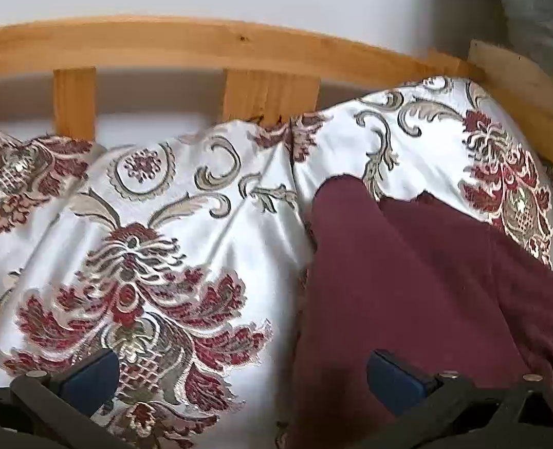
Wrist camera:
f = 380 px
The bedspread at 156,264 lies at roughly 26.8 cm from the camera.
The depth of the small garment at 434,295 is 24.3 cm.
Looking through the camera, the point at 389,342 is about 20.6 cm away.
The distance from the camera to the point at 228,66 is 40.9 cm.
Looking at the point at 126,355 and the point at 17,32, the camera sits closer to the point at 126,355.
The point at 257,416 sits 21.8 cm from the camera.
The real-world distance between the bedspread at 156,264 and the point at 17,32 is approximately 29.1 cm.
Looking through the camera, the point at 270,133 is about 43.2 cm away.
